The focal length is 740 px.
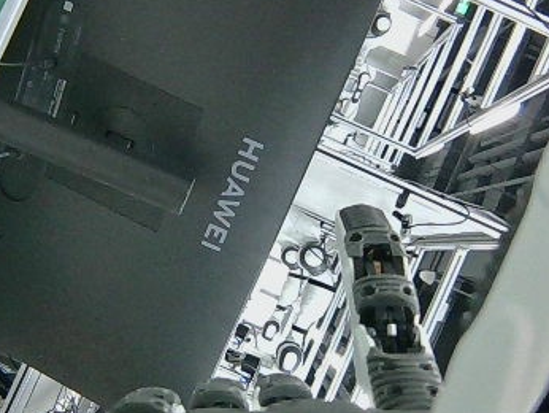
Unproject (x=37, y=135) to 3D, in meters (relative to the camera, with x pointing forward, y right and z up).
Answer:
(0.568, -0.185, 0.055)

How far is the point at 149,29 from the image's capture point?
0.626 m

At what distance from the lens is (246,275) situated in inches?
25.71

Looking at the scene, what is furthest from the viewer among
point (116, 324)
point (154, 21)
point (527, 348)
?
point (116, 324)

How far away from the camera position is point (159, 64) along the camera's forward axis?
24.81 inches

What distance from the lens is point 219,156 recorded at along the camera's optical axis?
2.082 feet

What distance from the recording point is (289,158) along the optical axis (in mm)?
624

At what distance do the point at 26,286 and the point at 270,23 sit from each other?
345 mm

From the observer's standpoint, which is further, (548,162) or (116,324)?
(116,324)

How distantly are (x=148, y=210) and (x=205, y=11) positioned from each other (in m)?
0.180

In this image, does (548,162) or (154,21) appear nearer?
(548,162)

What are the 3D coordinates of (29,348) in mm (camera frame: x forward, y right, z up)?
(718, -244, -141)

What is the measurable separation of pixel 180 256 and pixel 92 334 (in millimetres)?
123

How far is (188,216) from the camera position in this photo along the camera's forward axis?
651mm

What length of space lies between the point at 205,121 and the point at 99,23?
0.126 meters

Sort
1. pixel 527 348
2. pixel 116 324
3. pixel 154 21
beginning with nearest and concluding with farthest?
1. pixel 527 348
2. pixel 154 21
3. pixel 116 324

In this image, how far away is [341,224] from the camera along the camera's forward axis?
0.222 meters

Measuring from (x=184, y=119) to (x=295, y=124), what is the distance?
0.097 meters

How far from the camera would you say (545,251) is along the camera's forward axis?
7.8cm

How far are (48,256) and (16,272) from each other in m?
0.041

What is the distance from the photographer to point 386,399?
0.569ft

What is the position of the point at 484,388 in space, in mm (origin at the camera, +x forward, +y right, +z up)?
(77, 22, -19)

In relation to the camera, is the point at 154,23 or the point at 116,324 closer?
the point at 154,23
